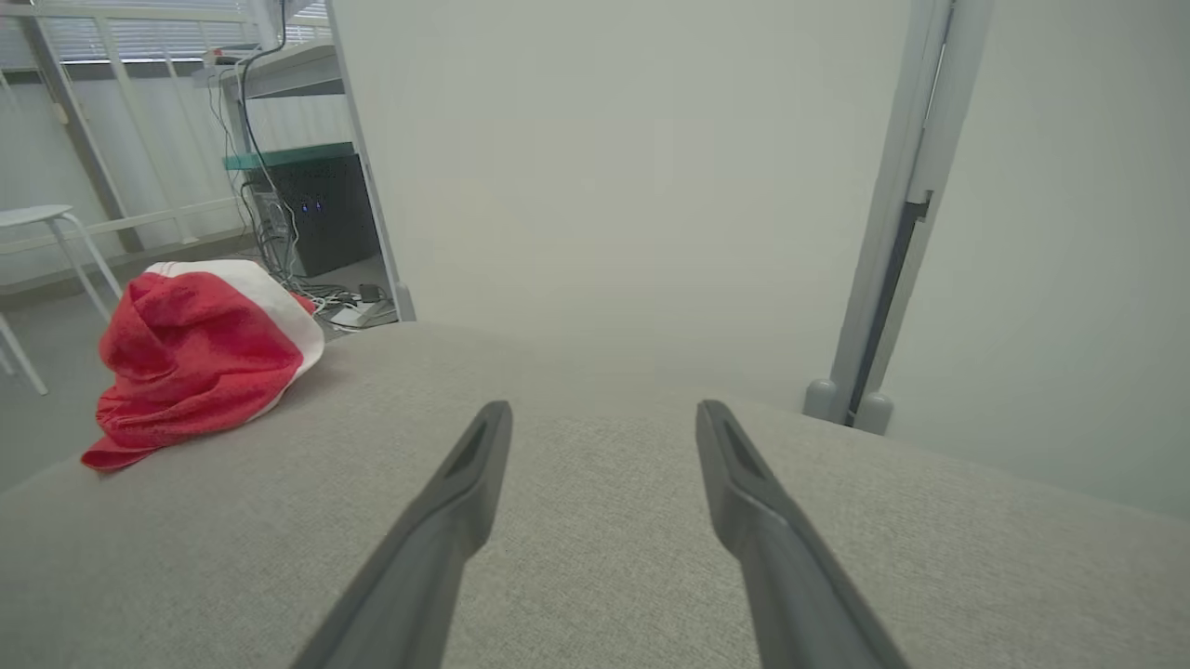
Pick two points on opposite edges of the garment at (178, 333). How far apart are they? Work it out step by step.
Actual size ≈ 14.6 cm
Opposite edges: (154, 265), (214, 431)
Apparent size = √((214 − 154)² + (431 − 265)²) = 177 px
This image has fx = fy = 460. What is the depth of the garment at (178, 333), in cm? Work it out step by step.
Distance from the camera = focal length × actual size ÷ apparent size = 460 × 14.6 ÷ 177 = 37.9 cm
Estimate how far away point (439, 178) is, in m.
0.910
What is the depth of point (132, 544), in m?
0.282
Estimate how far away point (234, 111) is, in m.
1.538
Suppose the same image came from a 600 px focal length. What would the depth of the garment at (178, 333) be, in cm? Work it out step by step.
Distance from the camera = focal length × actual size ÷ apparent size = 600 × 14.6 ÷ 177 = 49.5 cm
